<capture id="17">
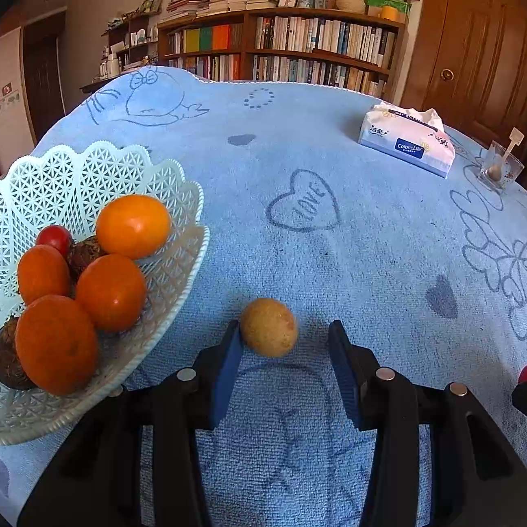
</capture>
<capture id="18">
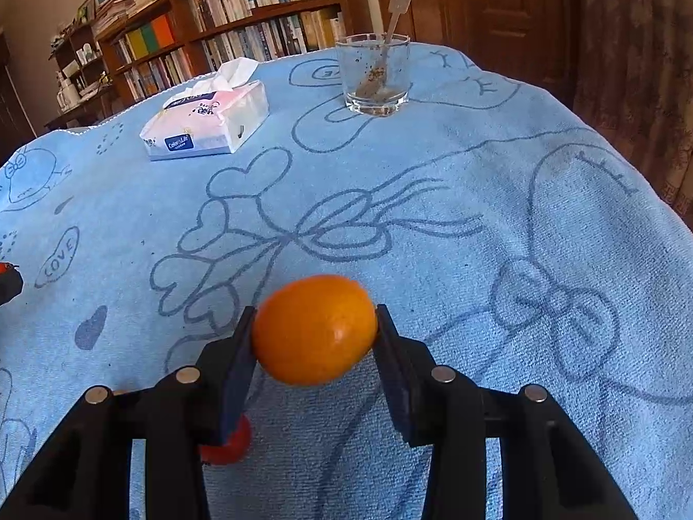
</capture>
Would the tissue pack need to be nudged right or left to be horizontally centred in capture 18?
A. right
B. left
A
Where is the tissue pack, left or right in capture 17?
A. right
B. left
A
